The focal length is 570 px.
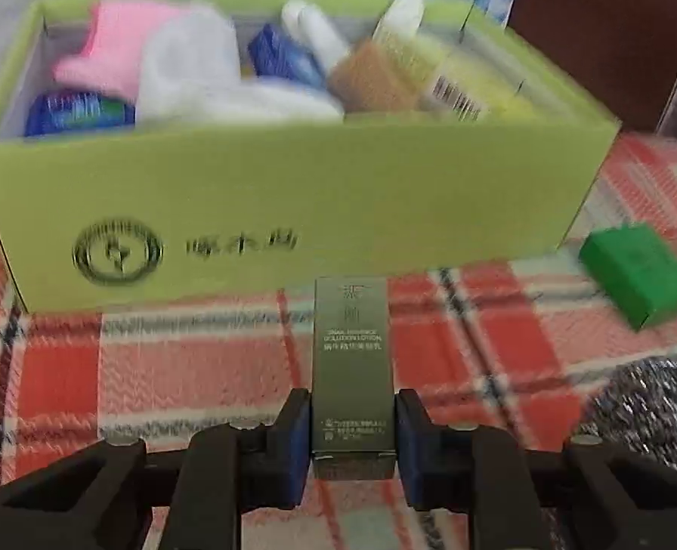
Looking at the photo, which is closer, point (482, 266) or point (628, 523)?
point (628, 523)

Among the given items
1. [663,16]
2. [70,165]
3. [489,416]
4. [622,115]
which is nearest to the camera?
[70,165]

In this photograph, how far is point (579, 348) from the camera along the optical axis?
0.259 metres

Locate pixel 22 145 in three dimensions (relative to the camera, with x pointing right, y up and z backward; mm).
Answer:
(-104, 42, -159)

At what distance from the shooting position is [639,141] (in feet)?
1.412

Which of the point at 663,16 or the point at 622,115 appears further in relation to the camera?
the point at 622,115

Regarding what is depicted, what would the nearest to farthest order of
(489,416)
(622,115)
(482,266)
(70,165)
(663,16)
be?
1. (70,165)
2. (489,416)
3. (482,266)
4. (663,16)
5. (622,115)

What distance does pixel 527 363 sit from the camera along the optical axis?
0.809 ft

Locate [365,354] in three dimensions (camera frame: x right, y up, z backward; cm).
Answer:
(0.7, -2.0, -14.3)

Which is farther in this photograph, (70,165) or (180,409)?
(180,409)

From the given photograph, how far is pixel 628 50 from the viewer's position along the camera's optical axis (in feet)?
1.320

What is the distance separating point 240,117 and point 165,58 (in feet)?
0.190

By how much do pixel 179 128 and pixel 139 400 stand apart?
4.02 inches

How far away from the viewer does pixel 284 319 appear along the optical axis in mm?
241

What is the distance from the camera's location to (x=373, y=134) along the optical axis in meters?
0.201

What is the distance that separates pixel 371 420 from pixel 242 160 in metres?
0.106

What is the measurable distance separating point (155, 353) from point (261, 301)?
0.053m

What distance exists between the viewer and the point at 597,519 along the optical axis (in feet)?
0.241

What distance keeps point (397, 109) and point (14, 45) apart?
18.1 cm

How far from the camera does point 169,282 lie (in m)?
0.226

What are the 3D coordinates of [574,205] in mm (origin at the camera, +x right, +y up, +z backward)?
(123, 36, -274)

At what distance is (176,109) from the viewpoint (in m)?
0.197

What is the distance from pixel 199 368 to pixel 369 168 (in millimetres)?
103
